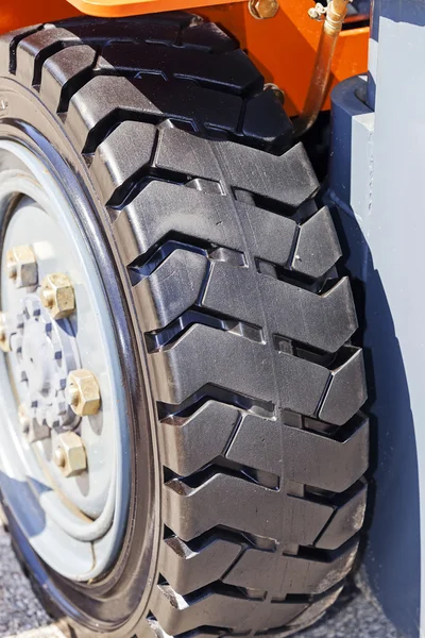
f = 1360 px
1. From the deep tread block @ (236,369), how far is the brass hex lug nut @ (83,392)? Report lengths in inches. Answer in a sentence.
It's about 7.0 inches.
2. Checking: how far is the deep tread block @ (236,369) from my camera right now? Report lengths in inches. Answer in a sentence.
It's 35.4 inches away.
3. From point (233,53), how far is point (89,264)? Report lengths in inches. Tell me briefly.
About 7.0 inches, straight-line.
4. depth of the brass hex lug nut @ (83,392)
Report lengths in inches. Tell me briefly.
40.7 inches from the camera.
